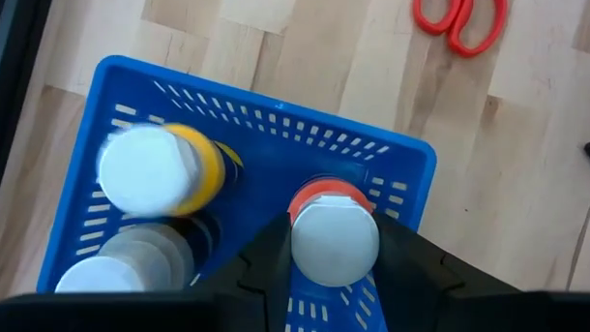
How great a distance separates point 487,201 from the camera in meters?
0.192

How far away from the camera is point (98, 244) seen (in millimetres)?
154

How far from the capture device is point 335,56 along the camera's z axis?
0.190 metres

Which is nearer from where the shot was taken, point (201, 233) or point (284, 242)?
point (284, 242)

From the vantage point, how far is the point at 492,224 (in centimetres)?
19.2

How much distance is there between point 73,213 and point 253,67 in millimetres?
119

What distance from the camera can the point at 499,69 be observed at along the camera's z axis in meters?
0.191

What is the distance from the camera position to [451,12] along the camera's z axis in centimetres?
18.6

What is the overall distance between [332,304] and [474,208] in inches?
4.18

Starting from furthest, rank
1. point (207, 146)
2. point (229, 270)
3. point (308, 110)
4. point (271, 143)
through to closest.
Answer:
point (271, 143), point (308, 110), point (207, 146), point (229, 270)

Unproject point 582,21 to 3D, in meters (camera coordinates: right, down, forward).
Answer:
(0.180, -0.090, 0.190)

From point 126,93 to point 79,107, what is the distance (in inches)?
2.74

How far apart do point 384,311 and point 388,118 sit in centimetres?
12.9

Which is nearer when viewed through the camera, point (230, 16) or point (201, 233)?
point (201, 233)

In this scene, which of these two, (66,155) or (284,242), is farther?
(66,155)

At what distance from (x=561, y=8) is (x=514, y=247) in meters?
0.152

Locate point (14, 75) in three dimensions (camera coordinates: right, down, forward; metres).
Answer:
(-0.158, -0.051, 0.180)

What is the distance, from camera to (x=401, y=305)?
3.00 inches

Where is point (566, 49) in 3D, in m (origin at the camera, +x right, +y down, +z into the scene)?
(0.170, -0.073, 0.190)

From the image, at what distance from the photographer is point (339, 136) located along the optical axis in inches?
5.91

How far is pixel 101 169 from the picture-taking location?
9.0 cm

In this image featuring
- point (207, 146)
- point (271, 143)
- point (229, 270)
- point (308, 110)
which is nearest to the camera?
point (229, 270)

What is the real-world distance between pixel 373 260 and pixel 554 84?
190mm
